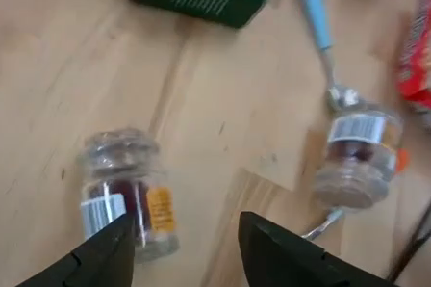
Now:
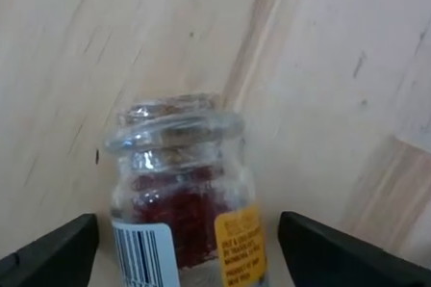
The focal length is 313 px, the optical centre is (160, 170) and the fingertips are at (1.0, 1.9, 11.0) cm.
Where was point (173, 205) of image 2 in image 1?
[122, 185]
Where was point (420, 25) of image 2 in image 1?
[250, 109]
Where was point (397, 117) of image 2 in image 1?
[245, 158]
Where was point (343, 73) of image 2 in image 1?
[213, 132]
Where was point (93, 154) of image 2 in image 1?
[61, 172]
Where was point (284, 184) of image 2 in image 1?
[184, 194]
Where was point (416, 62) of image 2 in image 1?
[251, 128]
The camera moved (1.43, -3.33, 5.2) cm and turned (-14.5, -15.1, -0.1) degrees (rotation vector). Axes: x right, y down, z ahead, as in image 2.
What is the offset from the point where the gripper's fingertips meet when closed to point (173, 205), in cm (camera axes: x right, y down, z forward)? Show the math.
In image 1: (122, 185)
Lens distortion: small
Corrected for the turn = (122, 185) rotated by (14.5, 15.1, 0.1) degrees = (206, 104)
Shift in y = 104 - 205 = -101 px
Pixels from centre = 104 - 170 = -66 px
Depth = (focal length * move down - pixels from centre * move ahead) / shift = (313 * (-3.33) - (-66) * 5.2) / (-101) = (-1042.29 - (-343.2)) / (-101) = -699.09 / (-101) = 6.9 cm
Right of the camera = (x - centre x) * depth / focal length = (173 - 160) * 6.9 / 313 = 0.3 cm
Down from the camera = (y - centre y) * depth / focal length = (205 - 170) * 6.9 / 313 = 0.8 cm
Offset = (right, down, depth) - fingertips = (0.3, 0.8, 6.9) - (1.0, 1.9, 11.0) = (-0.7, -1.1, -4.1) cm
Would closing now pinch that exact spot? no
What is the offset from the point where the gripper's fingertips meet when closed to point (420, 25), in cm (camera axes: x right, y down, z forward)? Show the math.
In image 1: (250, 109)
Lens distortion: small
Corrected for the turn = (250, 109) rotated by (14.5, 15.1, 0.1) degrees = (364, 6)
Shift in x = 364 - 420 = -56 px
Pixels from centre = 364 - 160 = 204 px
Depth = (focal length * move right - pixels from centre * move ahead) / shift = (313 * 1.43 - 204 * 5.2) / (-56) = (447.59 - 1060.8) / (-56) = -613.21 / (-56) = 11.0 cm
Right of the camera ~ 9.3 cm
Down from the camera ~ -5.1 cm
Offset = (right, down, depth) - fingertips = (9.3, -5.1, 11.0) - (1.0, 1.9, 11.0) = (8.3, -7.0, 0.0) cm
Would closing now pinch that exact spot? no
